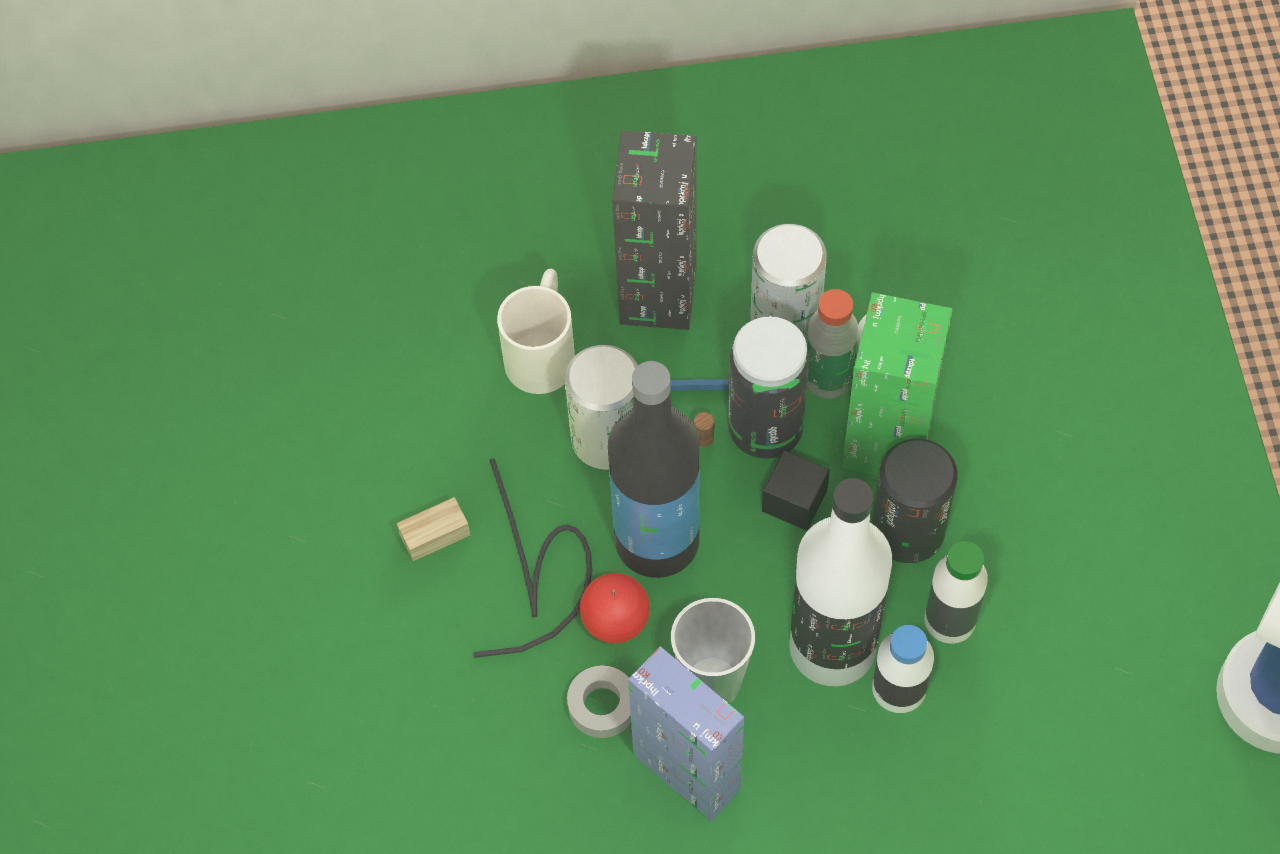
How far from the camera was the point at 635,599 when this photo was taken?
199.7 centimetres

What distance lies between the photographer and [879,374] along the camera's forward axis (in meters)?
1.938

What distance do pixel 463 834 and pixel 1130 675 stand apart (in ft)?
1.937

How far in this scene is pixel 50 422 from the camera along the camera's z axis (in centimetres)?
214.8

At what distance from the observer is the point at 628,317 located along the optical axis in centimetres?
216.8

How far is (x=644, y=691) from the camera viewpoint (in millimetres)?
1821

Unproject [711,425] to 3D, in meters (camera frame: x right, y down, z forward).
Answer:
(0.064, -0.001, 2.091)

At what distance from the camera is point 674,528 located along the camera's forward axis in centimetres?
197.8

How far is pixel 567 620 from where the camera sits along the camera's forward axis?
2039mm

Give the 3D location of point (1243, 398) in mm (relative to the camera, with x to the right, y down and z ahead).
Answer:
(554, -26, 2132)

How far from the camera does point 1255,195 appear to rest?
10.483ft

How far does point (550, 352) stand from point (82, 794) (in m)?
0.559

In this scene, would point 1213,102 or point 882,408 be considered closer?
point 882,408

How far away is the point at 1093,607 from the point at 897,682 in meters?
0.217

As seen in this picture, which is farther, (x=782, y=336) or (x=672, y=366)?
(x=672, y=366)

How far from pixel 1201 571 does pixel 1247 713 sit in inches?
5.95

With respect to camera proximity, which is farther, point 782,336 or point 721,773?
point 782,336

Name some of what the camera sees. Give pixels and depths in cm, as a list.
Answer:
- bottle (903, 669): 192.6 cm
- can (597, 399): 200.8 cm
